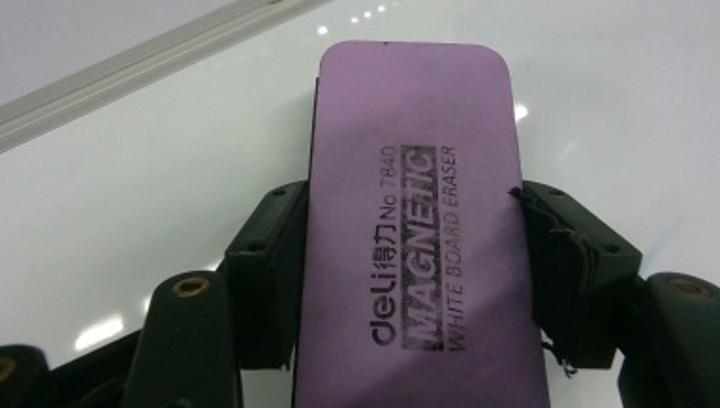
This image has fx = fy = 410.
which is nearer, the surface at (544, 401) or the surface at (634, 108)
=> The surface at (544, 401).
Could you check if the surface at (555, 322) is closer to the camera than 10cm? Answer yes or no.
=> Yes.
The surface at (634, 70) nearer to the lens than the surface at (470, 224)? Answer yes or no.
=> No.
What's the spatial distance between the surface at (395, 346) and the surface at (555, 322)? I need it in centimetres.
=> About 2.9cm.
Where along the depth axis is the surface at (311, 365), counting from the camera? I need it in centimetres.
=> About 7.3cm.
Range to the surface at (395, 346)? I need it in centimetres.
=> About 7.4cm.
